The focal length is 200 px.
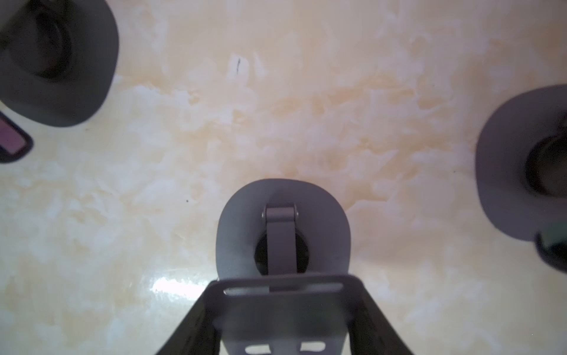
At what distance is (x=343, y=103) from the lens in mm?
115

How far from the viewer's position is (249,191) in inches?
4.75

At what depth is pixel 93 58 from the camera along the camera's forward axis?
0.12 meters

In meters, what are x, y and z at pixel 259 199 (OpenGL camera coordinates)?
(-0.014, -0.012, -0.120)

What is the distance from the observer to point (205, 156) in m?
0.12

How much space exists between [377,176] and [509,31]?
10.3cm

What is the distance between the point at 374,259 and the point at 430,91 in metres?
0.10

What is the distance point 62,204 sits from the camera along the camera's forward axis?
0.413ft

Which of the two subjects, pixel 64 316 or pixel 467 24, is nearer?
pixel 467 24

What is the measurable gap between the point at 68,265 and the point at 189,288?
0.08 metres

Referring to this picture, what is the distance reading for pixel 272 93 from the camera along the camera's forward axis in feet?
0.38

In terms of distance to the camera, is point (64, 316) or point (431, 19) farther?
point (64, 316)

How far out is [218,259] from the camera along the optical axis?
0.12 m

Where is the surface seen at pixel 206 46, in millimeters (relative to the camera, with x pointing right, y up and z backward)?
(-44, 72, -116)

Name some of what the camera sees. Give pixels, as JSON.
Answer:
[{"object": "grey stand", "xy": [282, 227]}]

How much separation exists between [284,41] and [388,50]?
59 millimetres

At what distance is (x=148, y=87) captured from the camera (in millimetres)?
118
